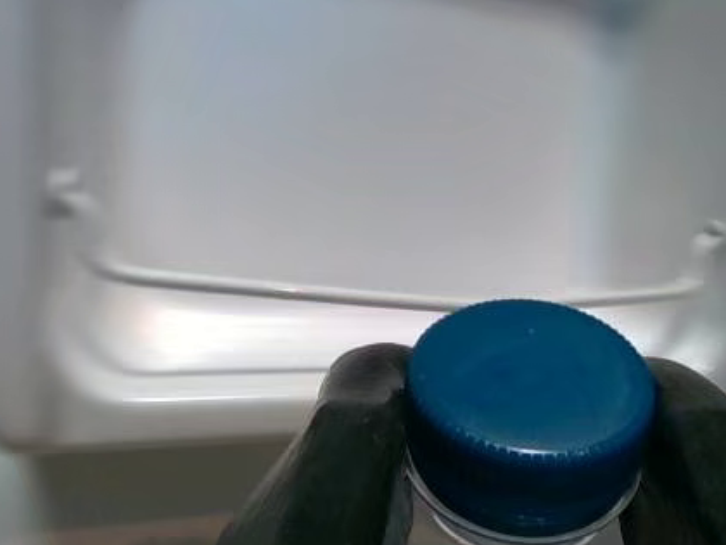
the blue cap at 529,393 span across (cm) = 2.6
